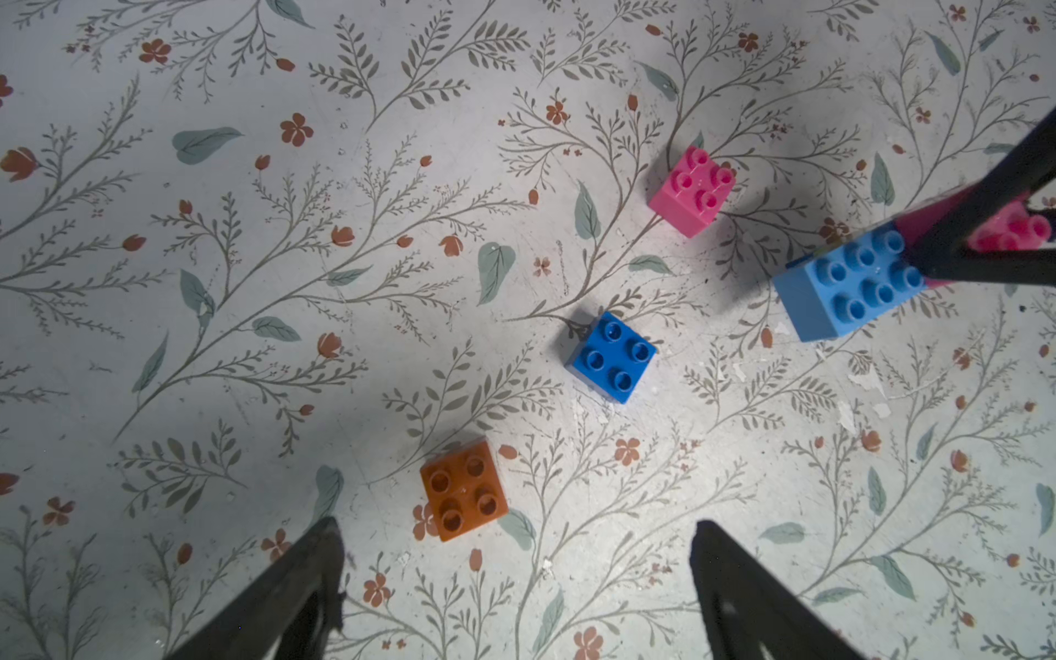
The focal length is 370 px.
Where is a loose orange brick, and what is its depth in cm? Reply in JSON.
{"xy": [463, 490], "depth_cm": 16.3}
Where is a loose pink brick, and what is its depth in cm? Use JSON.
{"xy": [691, 191], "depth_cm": 19.7}
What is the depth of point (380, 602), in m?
0.171
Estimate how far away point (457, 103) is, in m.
0.209
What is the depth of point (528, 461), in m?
0.187
